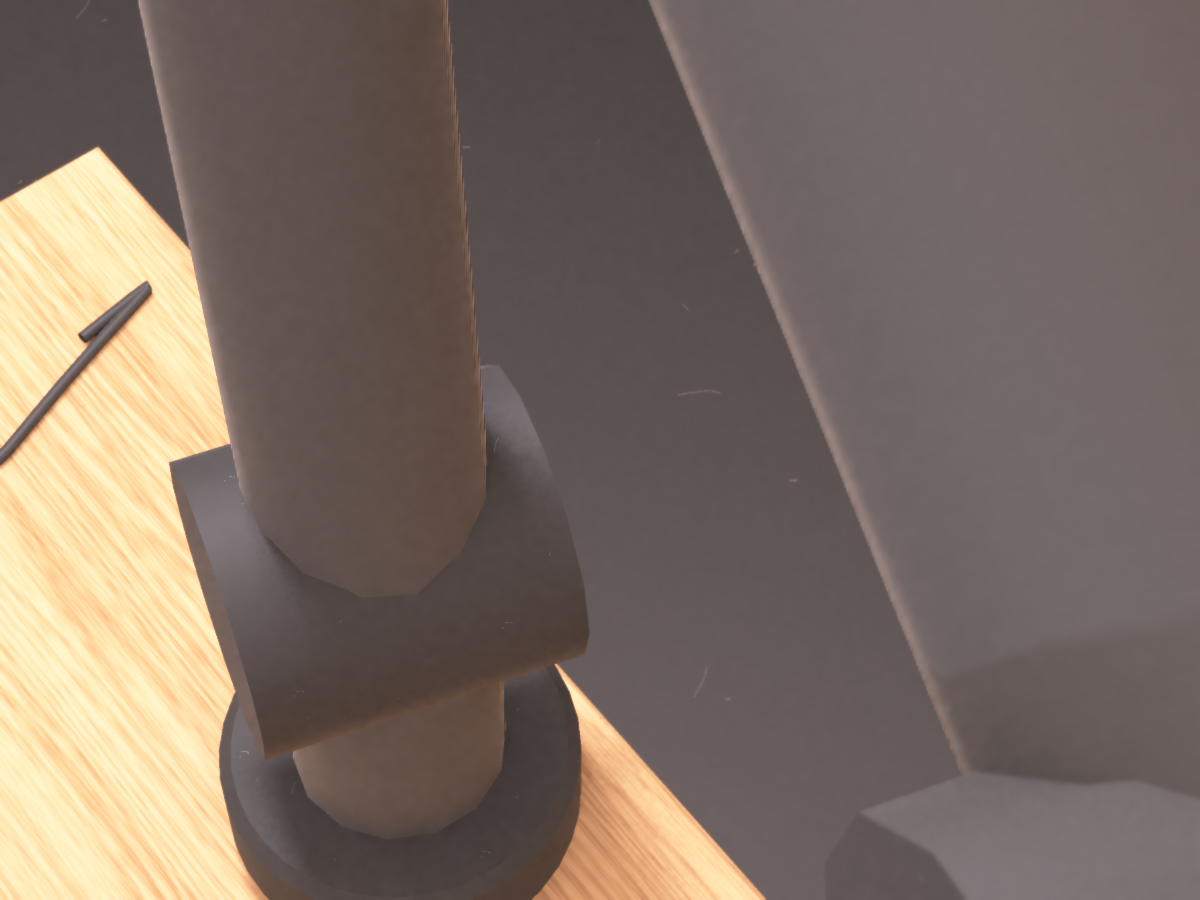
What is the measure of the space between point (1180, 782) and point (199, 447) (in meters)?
0.75

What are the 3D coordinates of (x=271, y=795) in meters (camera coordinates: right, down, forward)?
(-0.099, 0.104, 0.834)

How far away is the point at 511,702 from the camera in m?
0.85

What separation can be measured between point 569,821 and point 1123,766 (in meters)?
0.63

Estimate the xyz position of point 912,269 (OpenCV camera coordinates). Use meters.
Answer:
(0.026, -0.015, 0.230)

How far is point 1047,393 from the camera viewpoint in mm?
225

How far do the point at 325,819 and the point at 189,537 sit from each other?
113mm

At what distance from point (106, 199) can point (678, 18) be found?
2.559 ft

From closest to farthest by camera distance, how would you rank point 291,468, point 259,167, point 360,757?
point 259,167
point 291,468
point 360,757

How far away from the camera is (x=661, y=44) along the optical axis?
191.2cm

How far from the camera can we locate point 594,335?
177.6 centimetres

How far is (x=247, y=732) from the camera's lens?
84.6cm

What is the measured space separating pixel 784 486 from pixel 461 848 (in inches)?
35.71

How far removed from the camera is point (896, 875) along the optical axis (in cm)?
23.4

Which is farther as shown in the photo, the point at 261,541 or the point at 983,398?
the point at 261,541

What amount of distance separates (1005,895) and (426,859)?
2.030ft

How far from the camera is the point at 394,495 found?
0.68 m

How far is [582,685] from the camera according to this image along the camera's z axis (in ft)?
5.37

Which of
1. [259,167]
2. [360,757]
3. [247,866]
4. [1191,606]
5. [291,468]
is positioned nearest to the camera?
[1191,606]

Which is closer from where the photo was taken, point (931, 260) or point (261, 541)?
point (931, 260)

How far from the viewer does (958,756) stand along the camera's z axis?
252 mm

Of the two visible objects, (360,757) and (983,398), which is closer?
(983,398)

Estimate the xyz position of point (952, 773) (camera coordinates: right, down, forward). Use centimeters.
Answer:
(20.4, 18.7, 160.5)
